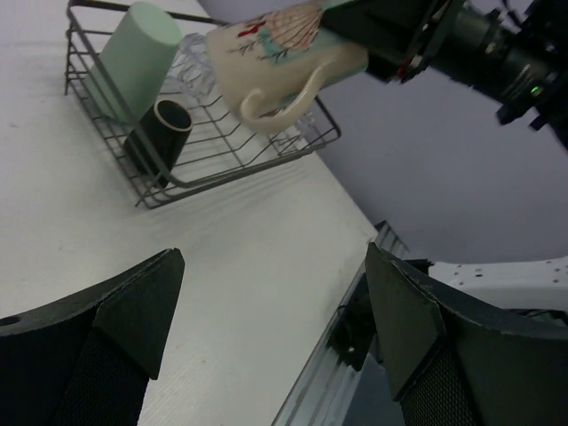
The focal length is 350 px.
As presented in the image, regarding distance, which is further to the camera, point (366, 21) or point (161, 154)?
point (161, 154)

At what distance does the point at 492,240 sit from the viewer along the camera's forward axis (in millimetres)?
750

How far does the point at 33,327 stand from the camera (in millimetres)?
69

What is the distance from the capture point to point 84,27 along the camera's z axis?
1.679ft

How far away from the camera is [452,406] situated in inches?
3.23

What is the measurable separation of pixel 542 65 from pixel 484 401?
340 mm

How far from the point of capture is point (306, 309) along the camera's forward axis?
545 mm

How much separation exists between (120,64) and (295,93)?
0.221 meters

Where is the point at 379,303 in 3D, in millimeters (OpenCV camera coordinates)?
(35, 34, 133)

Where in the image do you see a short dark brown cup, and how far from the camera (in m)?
(160, 138), 0.405 m

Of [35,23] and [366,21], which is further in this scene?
[35,23]

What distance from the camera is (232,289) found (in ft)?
1.543

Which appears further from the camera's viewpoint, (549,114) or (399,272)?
(549,114)

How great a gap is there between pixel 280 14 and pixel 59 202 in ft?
0.990

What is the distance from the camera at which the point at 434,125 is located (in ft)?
2.312

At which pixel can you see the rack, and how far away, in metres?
[230, 165], 0.580 metres

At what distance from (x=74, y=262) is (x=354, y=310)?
41.6 cm

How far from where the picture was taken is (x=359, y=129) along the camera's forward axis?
0.780 meters

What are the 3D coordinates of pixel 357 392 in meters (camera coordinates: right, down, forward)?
(0.105, 0.274, 0.532)
